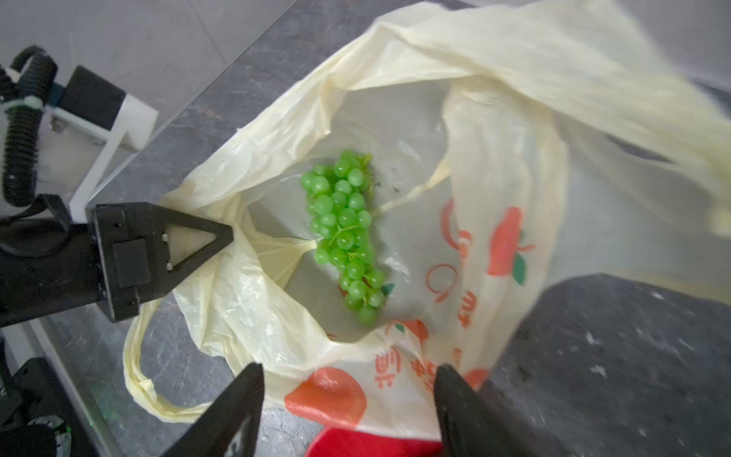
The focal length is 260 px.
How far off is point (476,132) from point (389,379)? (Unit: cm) Roughly 17.8 centimeters.
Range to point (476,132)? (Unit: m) Roughly 0.182 meters.
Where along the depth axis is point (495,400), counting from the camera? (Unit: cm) Roughly 23.2 centimeters.
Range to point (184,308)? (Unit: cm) Roughly 21.7 centimeters.
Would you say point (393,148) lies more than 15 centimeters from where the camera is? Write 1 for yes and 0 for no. 1
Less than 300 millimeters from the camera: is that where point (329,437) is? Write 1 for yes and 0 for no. 1
